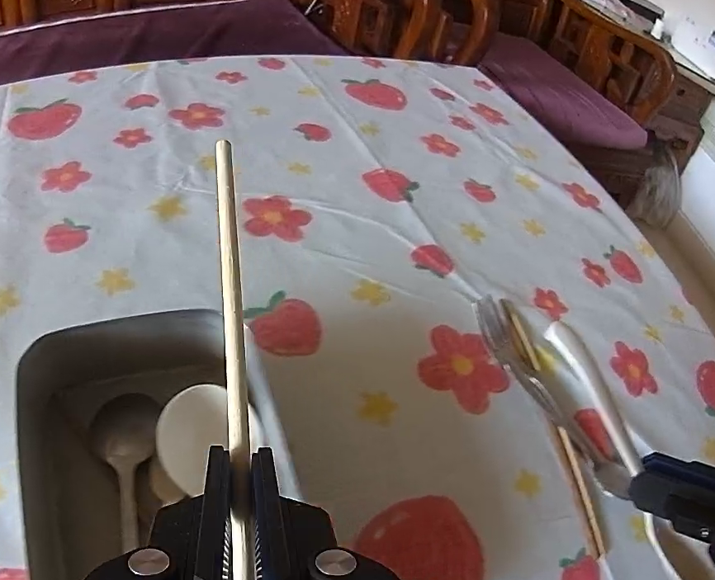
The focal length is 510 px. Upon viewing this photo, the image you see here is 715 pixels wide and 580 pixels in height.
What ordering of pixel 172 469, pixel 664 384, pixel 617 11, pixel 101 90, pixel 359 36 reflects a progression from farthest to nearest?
pixel 617 11 > pixel 359 36 > pixel 101 90 > pixel 664 384 > pixel 172 469

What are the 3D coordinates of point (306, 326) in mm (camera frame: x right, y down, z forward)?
(-34, 24, 335)

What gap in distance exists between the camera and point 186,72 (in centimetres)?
54.2

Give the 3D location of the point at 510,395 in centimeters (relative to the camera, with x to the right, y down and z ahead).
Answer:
(11.0, 7.1, 34.2)

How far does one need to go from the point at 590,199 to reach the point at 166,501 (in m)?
0.56

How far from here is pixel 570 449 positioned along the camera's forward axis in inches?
12.63

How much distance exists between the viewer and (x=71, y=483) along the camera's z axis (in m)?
0.22

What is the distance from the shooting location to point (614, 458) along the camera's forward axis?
33.2 centimetres

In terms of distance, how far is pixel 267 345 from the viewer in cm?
31.7

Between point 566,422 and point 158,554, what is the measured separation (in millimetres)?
328

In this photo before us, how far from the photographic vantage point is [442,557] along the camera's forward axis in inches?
10.04

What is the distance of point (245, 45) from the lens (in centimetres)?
87.4

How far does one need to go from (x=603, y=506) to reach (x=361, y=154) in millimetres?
376

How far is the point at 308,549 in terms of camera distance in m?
0.08

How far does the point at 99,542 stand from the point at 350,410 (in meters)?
0.16

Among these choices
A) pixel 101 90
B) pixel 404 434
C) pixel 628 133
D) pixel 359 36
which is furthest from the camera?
pixel 628 133

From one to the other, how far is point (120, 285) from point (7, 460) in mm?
142

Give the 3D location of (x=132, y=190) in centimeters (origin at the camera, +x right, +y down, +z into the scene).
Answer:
(-18.1, -8.6, 38.3)

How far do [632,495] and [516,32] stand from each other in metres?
1.61

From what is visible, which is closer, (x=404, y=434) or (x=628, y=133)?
(x=404, y=434)

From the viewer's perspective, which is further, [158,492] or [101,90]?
[101,90]

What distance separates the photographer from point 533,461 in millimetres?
312

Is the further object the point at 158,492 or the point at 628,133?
the point at 628,133
